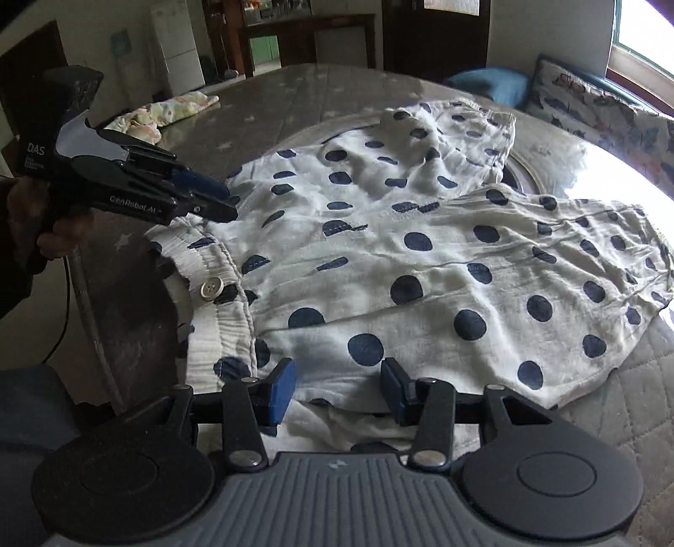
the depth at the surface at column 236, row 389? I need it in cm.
8.7
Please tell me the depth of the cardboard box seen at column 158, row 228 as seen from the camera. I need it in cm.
no cardboard box in view
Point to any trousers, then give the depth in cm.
column 421, row 261, 19.8 cm
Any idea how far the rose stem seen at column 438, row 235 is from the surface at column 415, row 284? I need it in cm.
not visible
